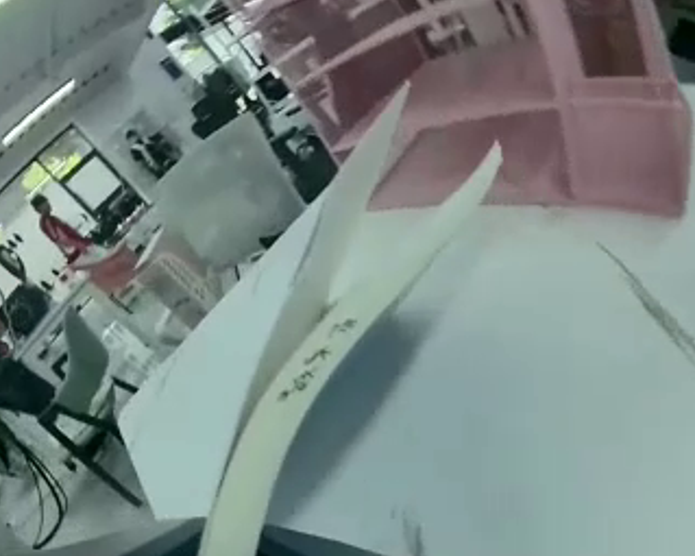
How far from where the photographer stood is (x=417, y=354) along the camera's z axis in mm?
228

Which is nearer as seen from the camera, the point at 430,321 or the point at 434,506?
the point at 434,506

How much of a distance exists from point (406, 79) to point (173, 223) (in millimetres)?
973

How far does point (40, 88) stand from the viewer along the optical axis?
9.006ft

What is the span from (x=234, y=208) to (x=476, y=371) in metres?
0.951

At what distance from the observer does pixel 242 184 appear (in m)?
0.975

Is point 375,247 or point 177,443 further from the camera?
point 375,247

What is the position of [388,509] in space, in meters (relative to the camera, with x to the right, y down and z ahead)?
(0.029, 0.115, 0.149)

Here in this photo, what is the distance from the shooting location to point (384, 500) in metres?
0.154

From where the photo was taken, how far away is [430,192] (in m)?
0.357

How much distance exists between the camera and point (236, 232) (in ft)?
3.410

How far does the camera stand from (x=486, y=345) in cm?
21.5

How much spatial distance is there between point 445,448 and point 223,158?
0.993 m

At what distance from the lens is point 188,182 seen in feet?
3.232

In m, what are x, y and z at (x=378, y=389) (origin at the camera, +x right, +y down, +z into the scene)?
(0.022, 0.071, 0.215)

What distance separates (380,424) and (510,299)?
0.125 metres

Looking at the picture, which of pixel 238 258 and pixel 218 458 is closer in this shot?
pixel 218 458
